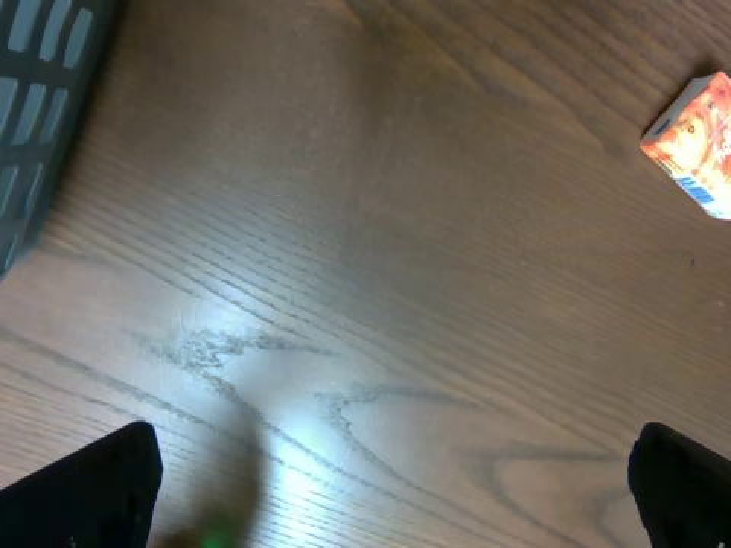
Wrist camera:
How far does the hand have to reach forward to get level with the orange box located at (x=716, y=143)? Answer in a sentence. Looking down the gripper's axis, the fingertips are behind the orange box located at (x=716, y=143) by 0.21m.
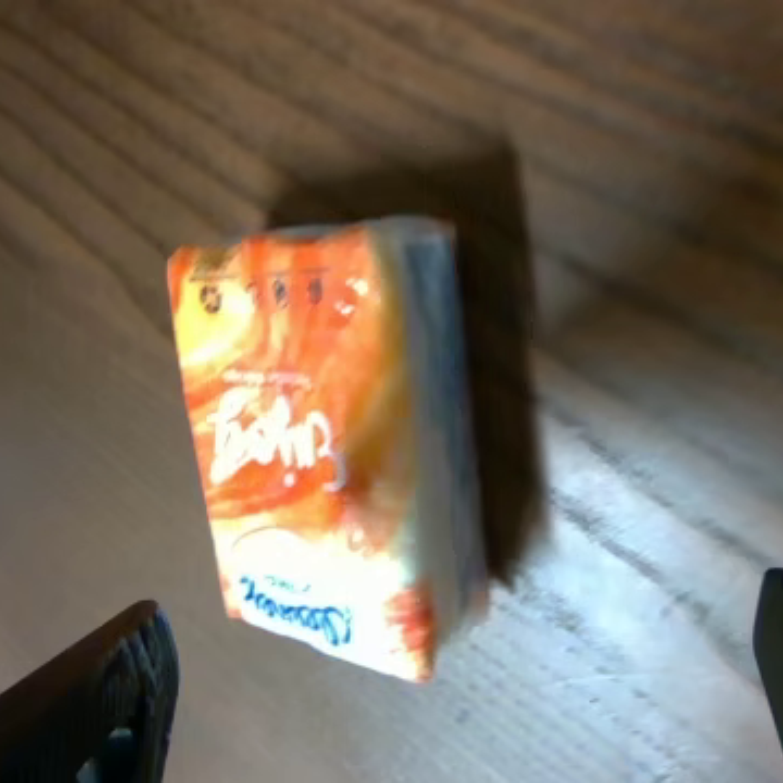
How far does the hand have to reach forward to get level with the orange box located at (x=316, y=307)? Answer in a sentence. Looking down the gripper's axis, the fingertips are behind the orange box located at (x=316, y=307) by 0.02m.
